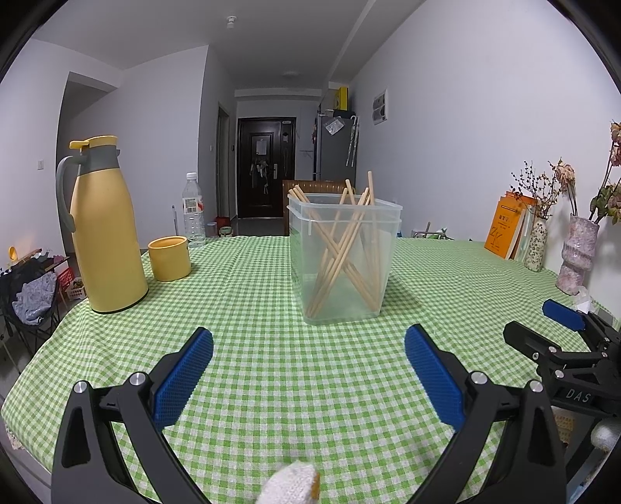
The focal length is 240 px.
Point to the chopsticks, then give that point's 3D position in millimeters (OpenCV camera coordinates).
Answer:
(343, 248), at (46, -18, 307)

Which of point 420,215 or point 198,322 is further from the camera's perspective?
point 420,215

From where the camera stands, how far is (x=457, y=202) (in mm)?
1182

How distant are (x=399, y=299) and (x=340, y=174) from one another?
2.969 metres

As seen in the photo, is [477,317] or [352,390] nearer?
[352,390]

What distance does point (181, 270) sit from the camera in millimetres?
471

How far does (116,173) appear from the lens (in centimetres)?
29.6

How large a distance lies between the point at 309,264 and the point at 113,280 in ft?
1.119

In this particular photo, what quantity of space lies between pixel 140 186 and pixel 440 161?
3.175 meters

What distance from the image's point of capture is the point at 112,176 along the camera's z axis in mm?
287

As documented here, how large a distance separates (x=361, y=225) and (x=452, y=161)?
1.318 m

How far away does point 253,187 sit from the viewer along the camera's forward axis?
15.401ft

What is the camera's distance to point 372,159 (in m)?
2.476

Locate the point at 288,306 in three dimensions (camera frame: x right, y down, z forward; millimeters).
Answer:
(-32, 75, 396)

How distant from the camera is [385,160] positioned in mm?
2142

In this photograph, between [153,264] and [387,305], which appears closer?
[387,305]

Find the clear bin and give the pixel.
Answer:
(343,302)

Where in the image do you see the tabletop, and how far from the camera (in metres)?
(271, 372), 0.256 metres

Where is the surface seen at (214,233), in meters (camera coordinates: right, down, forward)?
(-1.245, -0.371, 2.979)

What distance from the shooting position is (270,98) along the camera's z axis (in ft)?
12.972
